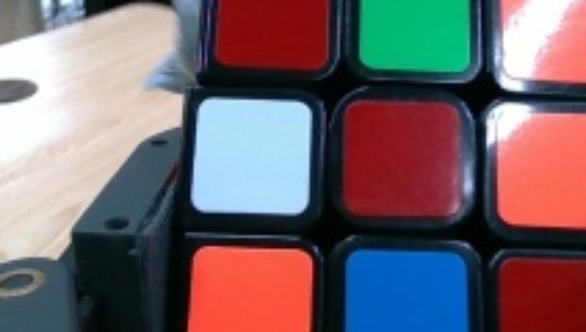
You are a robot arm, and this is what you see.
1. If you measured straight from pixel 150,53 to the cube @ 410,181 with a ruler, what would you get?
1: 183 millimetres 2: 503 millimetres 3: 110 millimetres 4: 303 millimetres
2
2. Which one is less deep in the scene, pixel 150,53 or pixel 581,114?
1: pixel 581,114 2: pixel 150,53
1
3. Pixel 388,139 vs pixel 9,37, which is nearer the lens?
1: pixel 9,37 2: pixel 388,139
2
